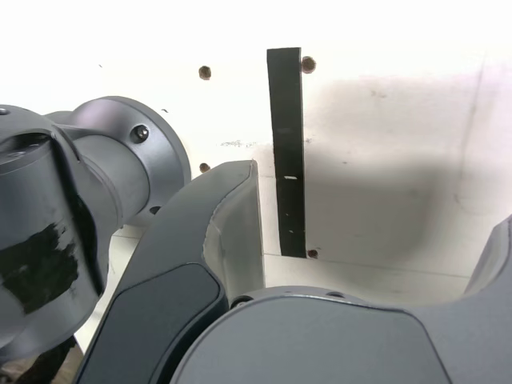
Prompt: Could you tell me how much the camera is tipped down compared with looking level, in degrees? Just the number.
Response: 58

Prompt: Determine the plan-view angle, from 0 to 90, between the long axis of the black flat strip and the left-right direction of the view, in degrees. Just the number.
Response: 85

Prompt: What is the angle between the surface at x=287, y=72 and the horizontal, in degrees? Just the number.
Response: 0

